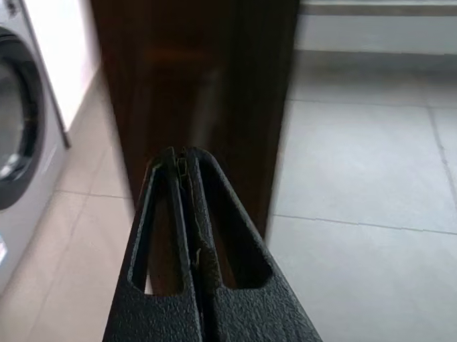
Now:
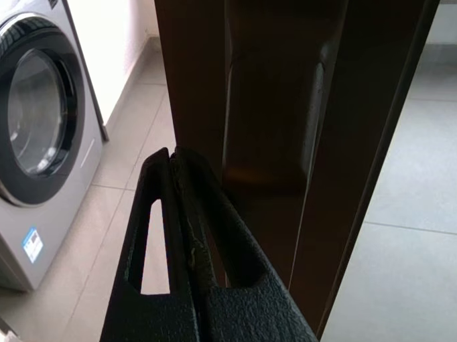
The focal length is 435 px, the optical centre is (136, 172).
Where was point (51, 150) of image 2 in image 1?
[14, 157]
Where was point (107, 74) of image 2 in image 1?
[68, 81]
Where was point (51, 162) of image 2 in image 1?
[13, 169]
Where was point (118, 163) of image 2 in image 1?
[80, 169]
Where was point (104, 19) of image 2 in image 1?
[65, 27]
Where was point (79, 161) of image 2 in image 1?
[42, 167]
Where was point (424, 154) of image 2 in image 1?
[368, 155]
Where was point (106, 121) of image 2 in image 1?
[68, 127]
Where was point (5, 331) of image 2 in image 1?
out of view
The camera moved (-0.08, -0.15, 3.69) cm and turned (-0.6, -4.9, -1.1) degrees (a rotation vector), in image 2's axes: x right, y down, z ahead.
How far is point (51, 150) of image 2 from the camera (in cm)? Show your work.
In image 1: (14, 157)
Lens distortion: small
Without the rotation = (14, 157) rotated by (0.6, 4.9, 1.1) degrees = (54, 151)
Parallax in x = 54 − 51 = 3 px, too small to triangulate
Estimated depth ≈ 127.0 cm
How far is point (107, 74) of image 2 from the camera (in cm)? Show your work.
In image 1: (68, 81)
Lens distortion: small
Without the rotation = (68, 81) rotated by (0.6, 4.9, 1.1) degrees = (107, 76)
Parallax in y = 76 − 74 = 2 px, too small to triangulate
Estimated depth ≈ 165.7 cm
